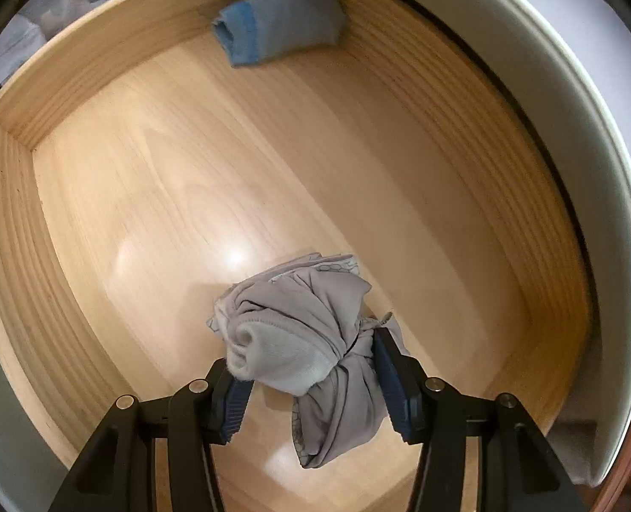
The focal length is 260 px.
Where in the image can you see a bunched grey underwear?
(298, 332)

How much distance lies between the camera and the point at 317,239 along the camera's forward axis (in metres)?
0.132

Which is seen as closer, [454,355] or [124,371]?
[124,371]

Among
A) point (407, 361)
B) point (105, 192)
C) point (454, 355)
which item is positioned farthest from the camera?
point (454, 355)

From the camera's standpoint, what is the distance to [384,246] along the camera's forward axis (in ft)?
0.458

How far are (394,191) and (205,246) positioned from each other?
10.8 cm

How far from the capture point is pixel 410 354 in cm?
13.5

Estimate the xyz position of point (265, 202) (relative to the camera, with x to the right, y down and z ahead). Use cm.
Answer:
(-2.5, -2.7, 12.8)

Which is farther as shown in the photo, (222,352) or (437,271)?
(437,271)

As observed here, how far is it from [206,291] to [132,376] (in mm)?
63

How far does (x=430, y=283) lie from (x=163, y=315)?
0.478ft

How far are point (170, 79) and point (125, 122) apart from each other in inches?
1.59

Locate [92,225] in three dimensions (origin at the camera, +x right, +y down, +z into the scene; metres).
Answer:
(-0.122, -0.018, 0.105)

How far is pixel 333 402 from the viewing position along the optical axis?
0.284ft

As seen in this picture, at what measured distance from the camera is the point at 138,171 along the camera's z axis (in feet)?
0.374

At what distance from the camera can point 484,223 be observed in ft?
0.523

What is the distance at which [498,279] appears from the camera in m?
0.157

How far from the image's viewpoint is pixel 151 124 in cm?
11.8
